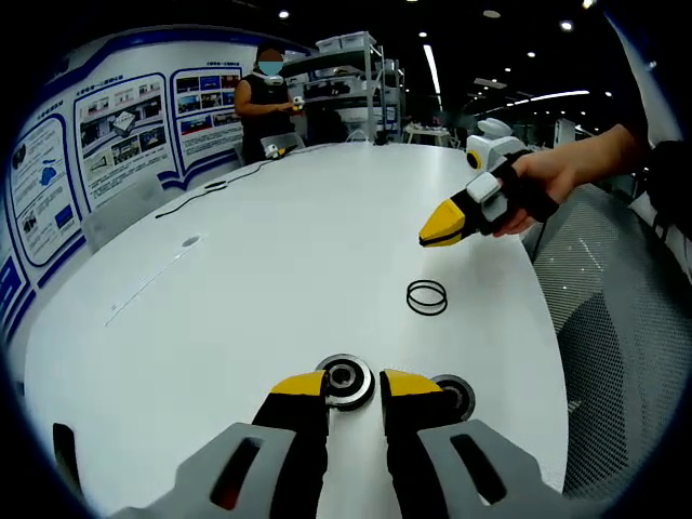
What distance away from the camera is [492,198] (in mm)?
191

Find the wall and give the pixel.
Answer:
(162,49)

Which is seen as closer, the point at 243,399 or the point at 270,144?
the point at 243,399

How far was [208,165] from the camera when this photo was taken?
1.836 meters

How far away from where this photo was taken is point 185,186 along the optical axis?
1.674 m

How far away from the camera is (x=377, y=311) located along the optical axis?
8.85 inches

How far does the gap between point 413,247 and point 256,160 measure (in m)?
1.378

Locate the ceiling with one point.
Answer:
(346, 16)

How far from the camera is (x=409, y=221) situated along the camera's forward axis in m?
0.387

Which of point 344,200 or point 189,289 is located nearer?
point 189,289

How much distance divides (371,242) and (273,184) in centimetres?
48.2

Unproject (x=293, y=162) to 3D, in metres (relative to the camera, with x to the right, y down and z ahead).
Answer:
(-0.275, -0.481, 0.973)

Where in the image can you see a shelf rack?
(361,78)

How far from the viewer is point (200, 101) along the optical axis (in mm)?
1412

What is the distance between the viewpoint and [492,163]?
212mm

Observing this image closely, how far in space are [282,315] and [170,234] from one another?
17.88 inches

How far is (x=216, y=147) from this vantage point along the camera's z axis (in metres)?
1.845

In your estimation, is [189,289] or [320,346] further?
[189,289]

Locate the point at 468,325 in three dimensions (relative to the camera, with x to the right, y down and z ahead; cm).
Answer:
(11.3, 5.9, 19.9)

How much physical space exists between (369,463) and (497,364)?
133 mm
